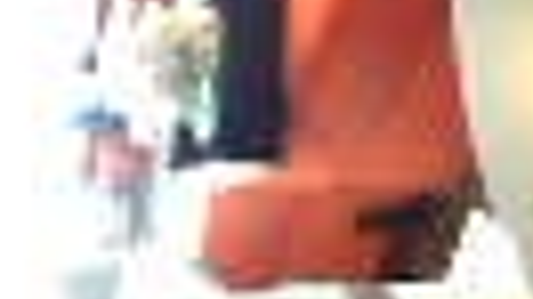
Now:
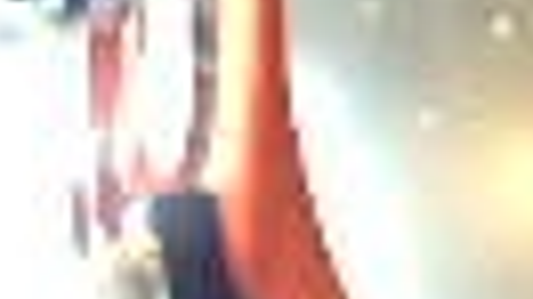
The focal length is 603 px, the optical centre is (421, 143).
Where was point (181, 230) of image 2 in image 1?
[246, 14]
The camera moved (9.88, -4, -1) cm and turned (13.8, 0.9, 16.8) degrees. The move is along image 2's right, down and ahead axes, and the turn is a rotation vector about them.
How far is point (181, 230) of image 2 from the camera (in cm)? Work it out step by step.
In image 1: (246, 14)
Lens distortion: too large to triangulate
Depth by eye ≈ 113.1 cm
